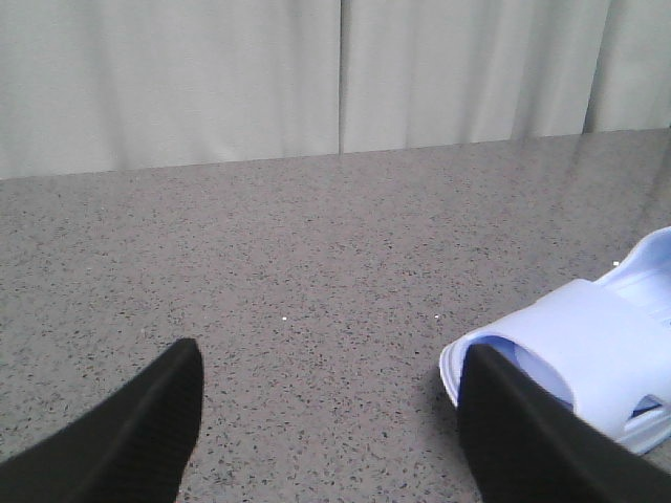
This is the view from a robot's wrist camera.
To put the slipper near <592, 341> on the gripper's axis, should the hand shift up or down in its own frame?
down
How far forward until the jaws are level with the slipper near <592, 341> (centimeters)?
about 13.5 cm
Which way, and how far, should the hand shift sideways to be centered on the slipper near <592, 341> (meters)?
right: 0.136 m
